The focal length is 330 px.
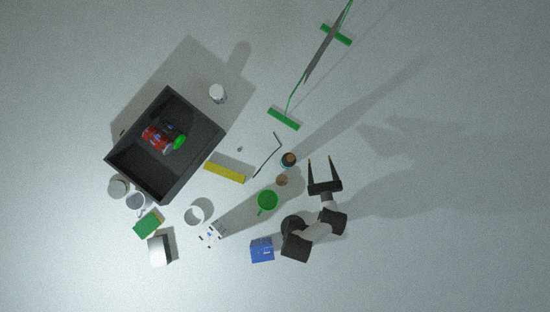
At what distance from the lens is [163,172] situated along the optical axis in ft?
4.79

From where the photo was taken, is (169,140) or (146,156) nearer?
(169,140)

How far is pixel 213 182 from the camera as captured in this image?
1465 mm

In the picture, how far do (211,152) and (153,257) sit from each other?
49.1cm

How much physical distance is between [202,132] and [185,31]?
47.7cm

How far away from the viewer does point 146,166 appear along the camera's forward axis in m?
1.46

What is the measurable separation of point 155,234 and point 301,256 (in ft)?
2.21

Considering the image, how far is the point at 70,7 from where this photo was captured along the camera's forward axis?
1.52 metres

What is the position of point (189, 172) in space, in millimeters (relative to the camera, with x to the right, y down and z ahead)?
(-353, 68, 1364)

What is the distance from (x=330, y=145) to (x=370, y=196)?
0.29m

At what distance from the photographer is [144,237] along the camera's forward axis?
1400 millimetres

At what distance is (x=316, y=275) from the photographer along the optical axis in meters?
1.44

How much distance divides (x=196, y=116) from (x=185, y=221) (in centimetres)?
46.5

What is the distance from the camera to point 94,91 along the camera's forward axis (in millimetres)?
1485

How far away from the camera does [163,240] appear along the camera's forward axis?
4.502 ft

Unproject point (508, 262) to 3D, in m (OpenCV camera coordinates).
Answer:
(1.035, 0.474, 1.475)

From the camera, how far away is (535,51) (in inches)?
61.84

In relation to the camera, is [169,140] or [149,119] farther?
[149,119]

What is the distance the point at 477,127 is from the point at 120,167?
1593mm

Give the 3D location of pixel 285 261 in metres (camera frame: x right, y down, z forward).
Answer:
(0.047, 0.458, 1.444)
